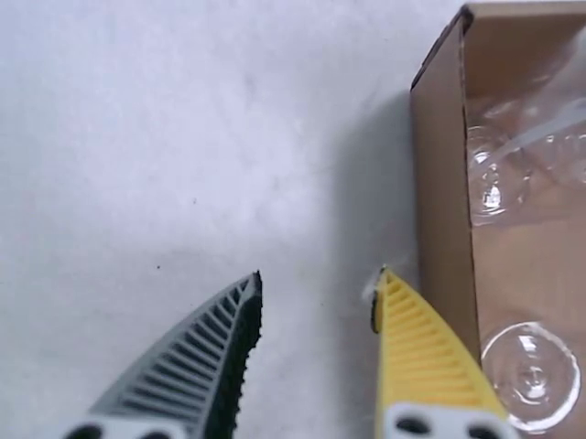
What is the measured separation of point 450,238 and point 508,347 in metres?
0.063

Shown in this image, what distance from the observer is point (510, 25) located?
124mm

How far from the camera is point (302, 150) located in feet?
0.554

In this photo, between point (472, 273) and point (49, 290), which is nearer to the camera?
point (472, 273)

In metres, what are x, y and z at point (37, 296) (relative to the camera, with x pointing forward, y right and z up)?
(0.162, -0.096, -0.032)

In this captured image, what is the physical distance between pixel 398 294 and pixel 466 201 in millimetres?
32

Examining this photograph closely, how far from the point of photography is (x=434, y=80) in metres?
0.141

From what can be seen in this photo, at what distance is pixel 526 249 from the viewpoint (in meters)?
0.164

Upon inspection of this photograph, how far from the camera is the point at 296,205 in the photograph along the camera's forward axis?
0.550ft

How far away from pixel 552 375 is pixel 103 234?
0.182 meters

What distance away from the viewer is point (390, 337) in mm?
103

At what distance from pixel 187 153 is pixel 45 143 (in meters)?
0.056

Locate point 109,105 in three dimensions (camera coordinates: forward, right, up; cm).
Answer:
(16.7, -7.0, 4.4)

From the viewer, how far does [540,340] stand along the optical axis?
0.160m

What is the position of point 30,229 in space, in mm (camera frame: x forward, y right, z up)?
(164, -99, -5)

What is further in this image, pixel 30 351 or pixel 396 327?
pixel 30 351

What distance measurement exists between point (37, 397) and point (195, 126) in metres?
0.122

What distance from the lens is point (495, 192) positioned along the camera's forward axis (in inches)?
6.51

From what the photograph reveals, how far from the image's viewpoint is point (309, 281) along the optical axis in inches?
6.54

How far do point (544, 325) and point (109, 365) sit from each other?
169 mm

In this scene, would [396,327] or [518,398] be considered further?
[518,398]
